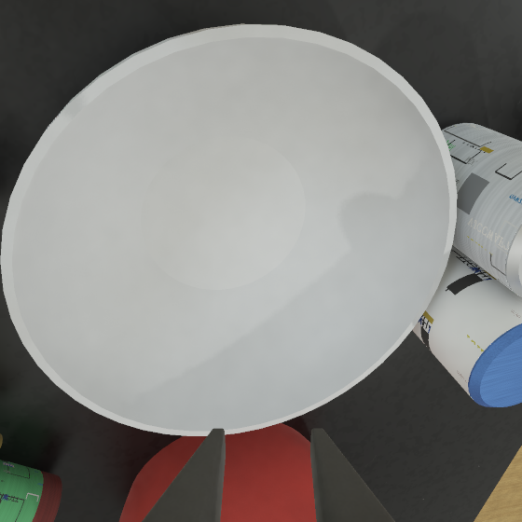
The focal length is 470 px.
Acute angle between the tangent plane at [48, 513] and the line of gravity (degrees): 34 degrees
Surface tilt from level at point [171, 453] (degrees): 69 degrees
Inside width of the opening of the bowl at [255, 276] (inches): 8.9 in
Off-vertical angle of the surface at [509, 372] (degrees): 90 degrees
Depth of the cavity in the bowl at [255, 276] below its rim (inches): 2.8 in
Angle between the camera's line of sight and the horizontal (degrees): 56 degrees
